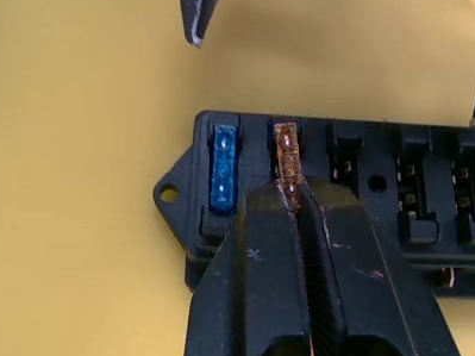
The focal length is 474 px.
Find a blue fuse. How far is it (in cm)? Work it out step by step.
Location: (224, 166)
Edges: (221, 214), (226, 125)
Size in pixels = √((226 - 221)² + (214 - 125)²) = 89 px
True size ≈ 2.3 cm
Depth = focal length · true size / size in pixels = 474 · 2.3 / 89 = 12.2 cm
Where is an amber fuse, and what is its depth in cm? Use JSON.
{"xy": [286, 145], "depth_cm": 11.1}
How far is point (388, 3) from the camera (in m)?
0.168
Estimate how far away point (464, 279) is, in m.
0.130
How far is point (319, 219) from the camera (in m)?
0.075
